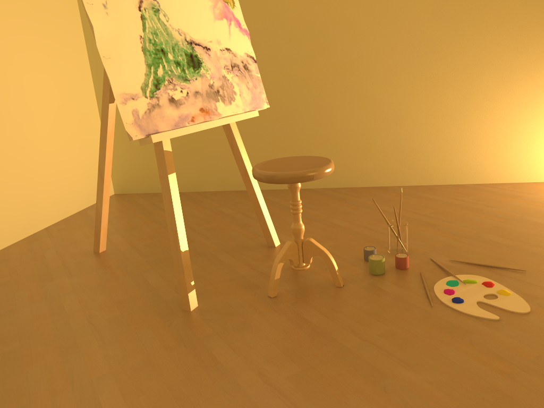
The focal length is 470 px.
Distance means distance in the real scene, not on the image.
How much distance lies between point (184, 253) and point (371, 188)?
6.46ft

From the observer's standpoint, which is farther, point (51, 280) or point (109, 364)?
point (51, 280)

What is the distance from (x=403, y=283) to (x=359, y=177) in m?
1.68

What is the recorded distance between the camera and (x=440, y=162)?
3443mm

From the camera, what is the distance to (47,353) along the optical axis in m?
1.76

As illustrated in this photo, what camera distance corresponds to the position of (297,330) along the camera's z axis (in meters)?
1.75

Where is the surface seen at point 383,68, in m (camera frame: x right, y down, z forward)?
(0.79, -0.97, 3.35)

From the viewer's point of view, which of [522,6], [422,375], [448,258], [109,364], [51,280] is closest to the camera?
[422,375]

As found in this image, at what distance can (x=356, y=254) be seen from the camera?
2389 millimetres

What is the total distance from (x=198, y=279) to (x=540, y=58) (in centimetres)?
263

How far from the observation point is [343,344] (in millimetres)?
1638

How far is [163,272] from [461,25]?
2507 mm

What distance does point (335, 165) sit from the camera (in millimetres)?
3639

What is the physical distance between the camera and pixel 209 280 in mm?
2252

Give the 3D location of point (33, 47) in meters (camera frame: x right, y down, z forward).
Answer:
(-1.67, -1.10, 3.29)

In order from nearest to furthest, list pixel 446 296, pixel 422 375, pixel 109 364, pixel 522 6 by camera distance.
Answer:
pixel 422 375
pixel 109 364
pixel 446 296
pixel 522 6

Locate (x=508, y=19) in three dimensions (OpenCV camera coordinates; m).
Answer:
(1.55, -1.20, 3.08)

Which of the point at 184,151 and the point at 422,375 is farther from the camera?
the point at 184,151

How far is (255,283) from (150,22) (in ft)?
3.96

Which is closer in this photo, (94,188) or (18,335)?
(18,335)

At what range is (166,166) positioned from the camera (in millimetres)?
1947

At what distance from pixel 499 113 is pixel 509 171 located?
42 centimetres

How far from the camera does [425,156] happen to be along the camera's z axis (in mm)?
3456
